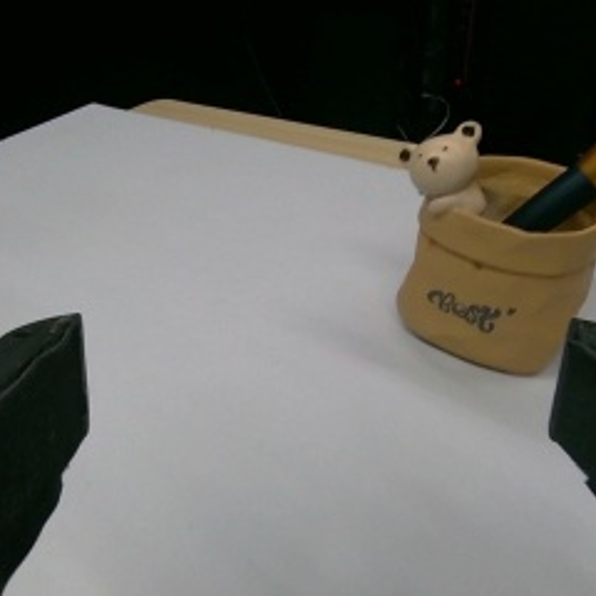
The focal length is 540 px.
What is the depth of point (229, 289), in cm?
32.5
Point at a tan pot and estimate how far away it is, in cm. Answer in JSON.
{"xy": [497, 279], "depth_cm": 22.0}
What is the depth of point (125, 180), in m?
0.468
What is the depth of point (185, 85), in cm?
125.8
